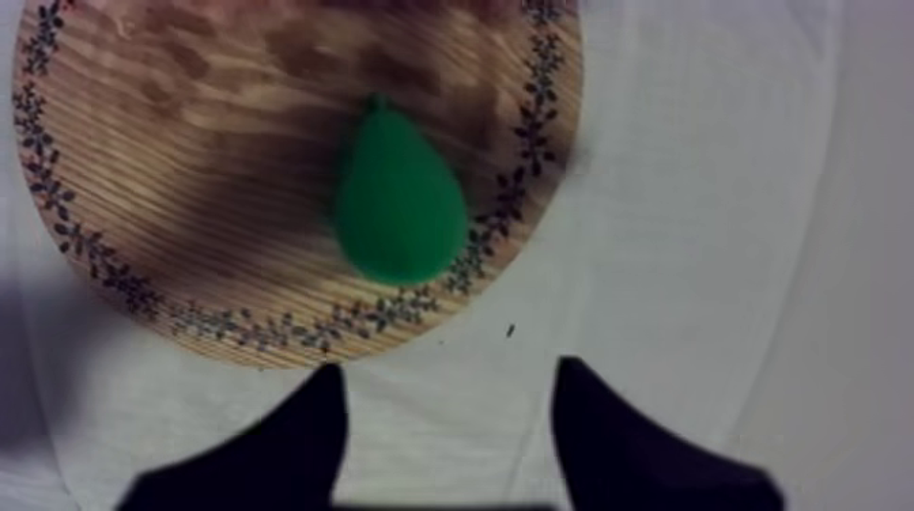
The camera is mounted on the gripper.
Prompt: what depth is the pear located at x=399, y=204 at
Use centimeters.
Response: about 21.6 cm

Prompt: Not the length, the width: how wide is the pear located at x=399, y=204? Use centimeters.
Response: about 5.9 cm

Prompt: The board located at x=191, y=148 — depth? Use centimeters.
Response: about 23.0 cm

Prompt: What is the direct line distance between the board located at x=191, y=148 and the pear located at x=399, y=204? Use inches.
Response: about 4.5 in

